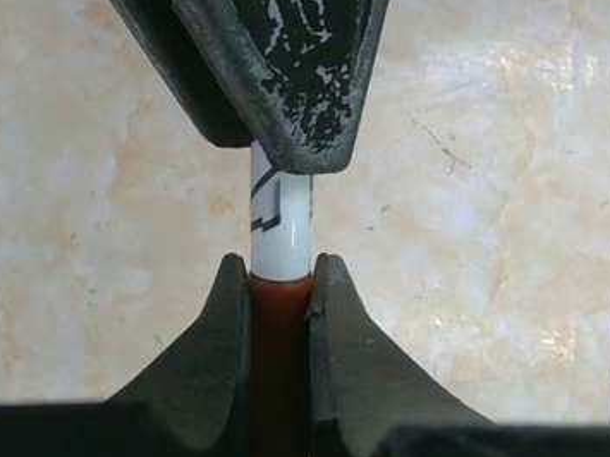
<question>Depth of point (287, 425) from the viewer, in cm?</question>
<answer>Maybe 12.5 cm.</answer>
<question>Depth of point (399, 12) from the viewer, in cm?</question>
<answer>Maybe 38.1 cm.</answer>
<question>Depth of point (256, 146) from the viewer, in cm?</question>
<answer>Maybe 11.7 cm.</answer>
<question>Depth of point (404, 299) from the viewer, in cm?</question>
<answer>Maybe 37.5 cm.</answer>
